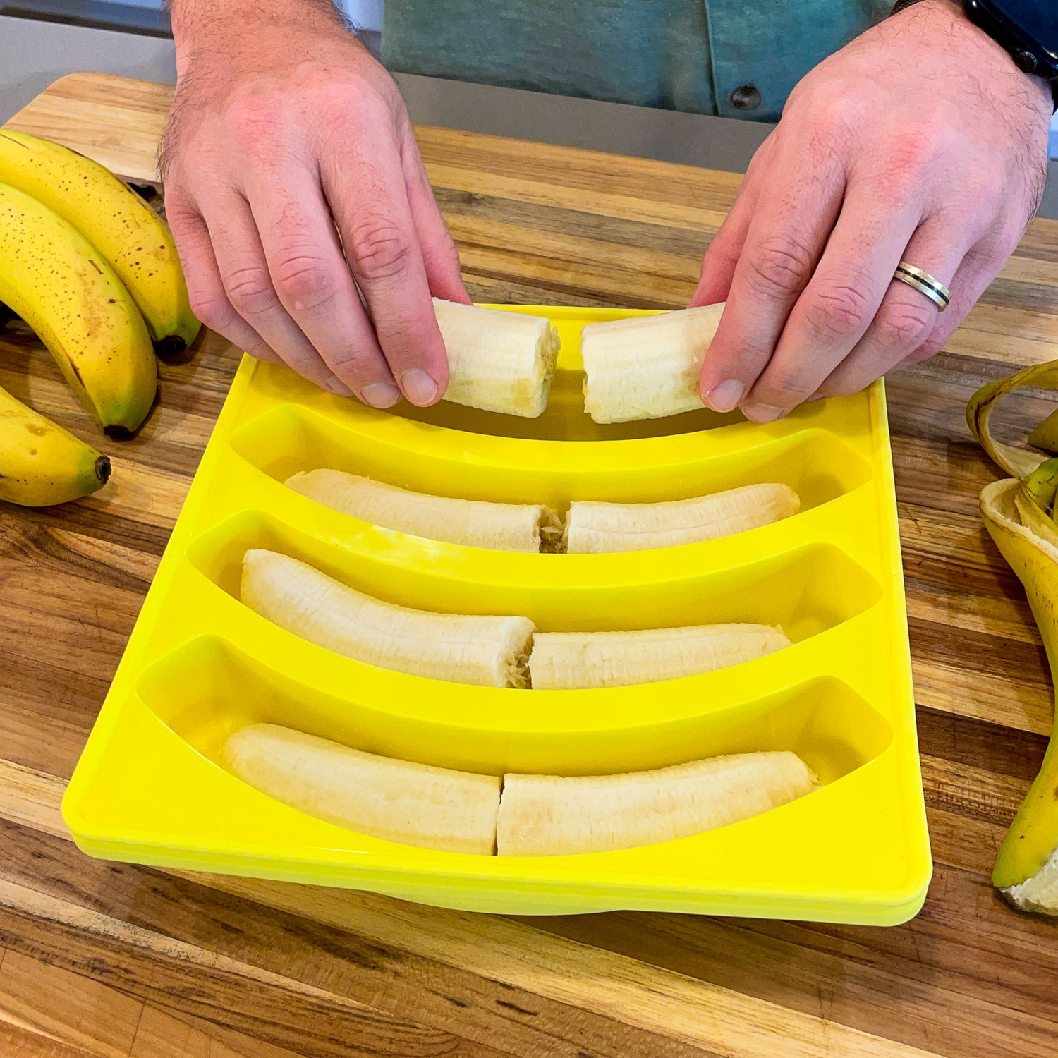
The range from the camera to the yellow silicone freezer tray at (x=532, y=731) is 0.333 meters.
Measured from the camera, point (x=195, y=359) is 0.468 meters away.
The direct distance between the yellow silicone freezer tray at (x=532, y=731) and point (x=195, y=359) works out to 0.221 meters.
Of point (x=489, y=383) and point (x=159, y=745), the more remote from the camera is point (x=489, y=383).
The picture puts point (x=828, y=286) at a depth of 0.342 meters.
